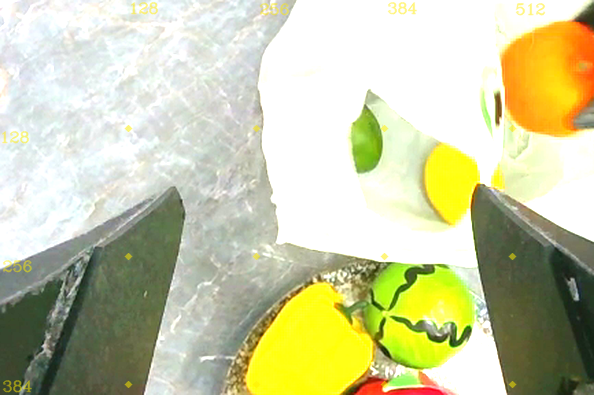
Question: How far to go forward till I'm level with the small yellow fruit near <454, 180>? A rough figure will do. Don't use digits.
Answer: Nineteen centimetres.

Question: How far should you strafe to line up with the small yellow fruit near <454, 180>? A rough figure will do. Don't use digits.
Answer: Eleven centimetres to the right.

